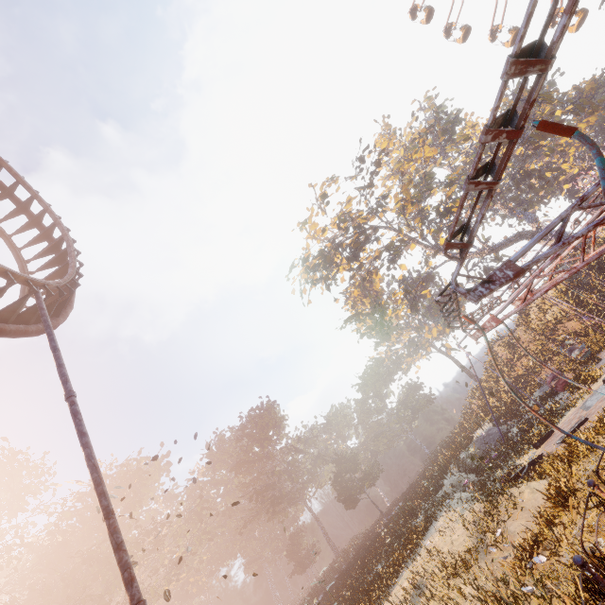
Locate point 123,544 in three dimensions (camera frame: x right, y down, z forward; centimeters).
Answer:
(-272, 369, 460)

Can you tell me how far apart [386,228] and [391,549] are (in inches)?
1119

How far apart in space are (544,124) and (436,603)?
12.8m

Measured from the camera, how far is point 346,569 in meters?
27.5

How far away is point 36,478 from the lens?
46344 millimetres

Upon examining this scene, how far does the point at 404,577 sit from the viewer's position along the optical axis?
40.2 feet

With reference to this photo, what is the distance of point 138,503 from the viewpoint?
50219 millimetres

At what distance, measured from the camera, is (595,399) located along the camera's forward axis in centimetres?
1277

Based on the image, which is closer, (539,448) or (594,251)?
(594,251)

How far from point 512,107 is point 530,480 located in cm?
1368

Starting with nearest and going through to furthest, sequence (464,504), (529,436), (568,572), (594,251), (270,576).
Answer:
1. (594,251)
2. (568,572)
3. (464,504)
4. (529,436)
5. (270,576)

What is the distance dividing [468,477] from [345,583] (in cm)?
1167

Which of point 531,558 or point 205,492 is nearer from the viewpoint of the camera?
point 531,558

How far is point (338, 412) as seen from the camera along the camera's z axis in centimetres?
6650

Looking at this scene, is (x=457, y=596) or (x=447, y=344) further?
(x=447, y=344)

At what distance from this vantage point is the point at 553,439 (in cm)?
1347

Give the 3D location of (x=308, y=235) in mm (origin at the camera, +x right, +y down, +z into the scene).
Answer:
(660, -7160, 32500)

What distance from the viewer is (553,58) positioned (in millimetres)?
1364

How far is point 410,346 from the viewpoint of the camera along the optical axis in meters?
50.7

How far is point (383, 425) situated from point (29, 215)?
172 ft

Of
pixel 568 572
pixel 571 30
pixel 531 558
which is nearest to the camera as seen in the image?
pixel 568 572

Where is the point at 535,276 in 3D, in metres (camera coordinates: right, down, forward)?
(3.27, -0.37, 4.25)

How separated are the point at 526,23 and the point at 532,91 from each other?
0.30m
